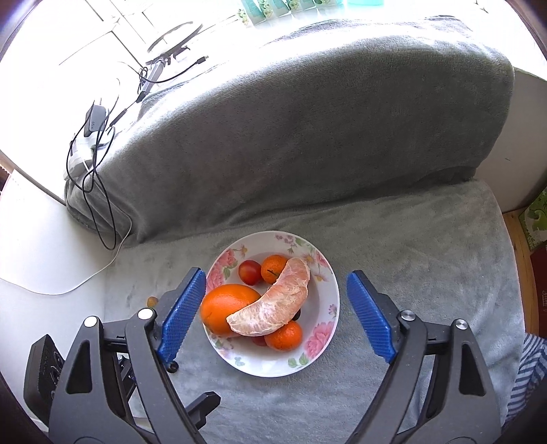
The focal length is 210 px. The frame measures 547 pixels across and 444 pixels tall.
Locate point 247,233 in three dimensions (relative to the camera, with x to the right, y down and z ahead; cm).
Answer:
(-4.1, 2.7, 31.1)

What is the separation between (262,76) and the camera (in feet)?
0.480

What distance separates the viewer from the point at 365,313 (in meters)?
0.086

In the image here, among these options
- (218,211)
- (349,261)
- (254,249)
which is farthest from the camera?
(218,211)

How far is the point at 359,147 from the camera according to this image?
0.202 metres

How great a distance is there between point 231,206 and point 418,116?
279 mm

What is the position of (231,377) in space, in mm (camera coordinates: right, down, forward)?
(-58, 220, 219)

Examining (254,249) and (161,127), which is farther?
(254,249)

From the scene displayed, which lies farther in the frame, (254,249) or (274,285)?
(254,249)

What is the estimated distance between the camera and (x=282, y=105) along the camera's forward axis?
167 millimetres

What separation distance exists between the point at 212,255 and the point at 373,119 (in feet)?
0.943

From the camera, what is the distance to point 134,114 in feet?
1.063

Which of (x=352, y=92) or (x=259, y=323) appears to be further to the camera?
(x=259, y=323)

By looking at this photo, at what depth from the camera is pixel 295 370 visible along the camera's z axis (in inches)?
6.99

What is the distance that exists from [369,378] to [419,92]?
295 mm

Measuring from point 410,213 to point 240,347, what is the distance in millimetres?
273

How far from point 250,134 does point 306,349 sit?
0.232m

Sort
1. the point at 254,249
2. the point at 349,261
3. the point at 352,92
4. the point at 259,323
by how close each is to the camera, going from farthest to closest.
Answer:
the point at 254,249
the point at 349,261
the point at 259,323
the point at 352,92

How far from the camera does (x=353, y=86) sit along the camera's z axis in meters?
0.142

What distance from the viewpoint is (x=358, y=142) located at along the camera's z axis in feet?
0.643

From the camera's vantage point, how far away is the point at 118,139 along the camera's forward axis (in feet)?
0.791

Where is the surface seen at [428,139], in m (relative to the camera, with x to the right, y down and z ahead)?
(0.168, -0.083, 0.173)

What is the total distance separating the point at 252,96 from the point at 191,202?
20.9 cm
